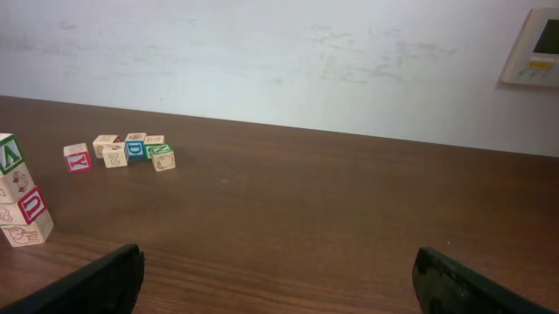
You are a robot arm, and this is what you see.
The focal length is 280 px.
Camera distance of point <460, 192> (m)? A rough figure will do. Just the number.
0.45
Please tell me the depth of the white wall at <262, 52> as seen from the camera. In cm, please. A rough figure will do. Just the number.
57
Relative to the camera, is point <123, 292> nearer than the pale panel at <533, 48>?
Yes.
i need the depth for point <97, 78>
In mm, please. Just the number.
638
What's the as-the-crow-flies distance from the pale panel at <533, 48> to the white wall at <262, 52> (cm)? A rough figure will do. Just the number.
48
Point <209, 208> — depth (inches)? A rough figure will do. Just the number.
15
